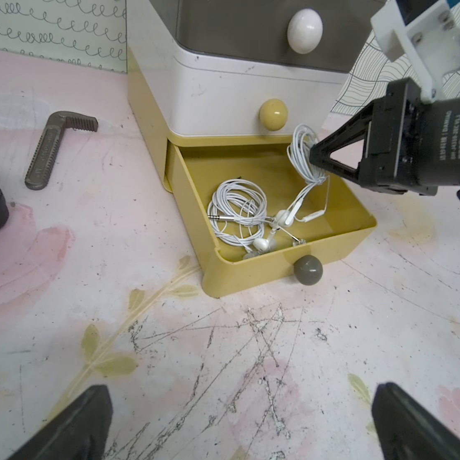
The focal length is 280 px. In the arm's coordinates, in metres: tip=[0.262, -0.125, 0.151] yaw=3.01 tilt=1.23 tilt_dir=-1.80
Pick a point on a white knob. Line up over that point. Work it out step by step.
White knob: at (303, 33)
Spot straight below the gripper: (191, 458)
Gap right in the image ≈ 0.037 m
Gap up in the image ≈ 0.239 m
Image right, in the arm's axes = (cos(yaw), sin(yaw)) = (cos(3.01), sin(3.01)) = (-0.991, 0.131)
Image up, in the arm's axes = (-sin(yaw), cos(yaw)) = (-0.131, -0.991)
Move = gap right · image right + gap up · image up = 0.037 · (-0.991, 0.131) + 0.239 · (-0.131, -0.991) = (-0.068, -0.232) m
Target = tip + move = (0.262, -0.125) + (-0.068, -0.232) = (0.194, -0.357) m
Length of the move = √((-0.068)² + (-0.232)²) = 0.242 m
Lined up to begin with (within 0.02 m)? 0.242 ≥ 0.02, so no
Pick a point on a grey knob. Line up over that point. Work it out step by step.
Grey knob: at (309, 265)
Spot straight below the gripper: (191, 458)
Gap right in the image ≈ 0.093 m
Gap up in the image ≈ 0.141 m
Image right, in the arm's axes = (cos(yaw), sin(yaw)) = (cos(3.01), sin(3.01)) = (-0.991, 0.131)
Image up, in the arm's axes = (-sin(yaw), cos(yaw)) = (-0.131, -0.991)
Move = gap right · image right + gap up · image up = 0.093 · (-0.991, 0.131) + 0.141 · (-0.131, -0.991) = (-0.111, -0.128) m
Target = tip + move = (0.262, -0.125) + (-0.111, -0.128) = (0.151, -0.253) m
Length of the move = √((-0.111)² + (-0.128)²) = 0.169 m
Lined up to begin with (within 0.02 m)? 0.169 ≥ 0.02, so no
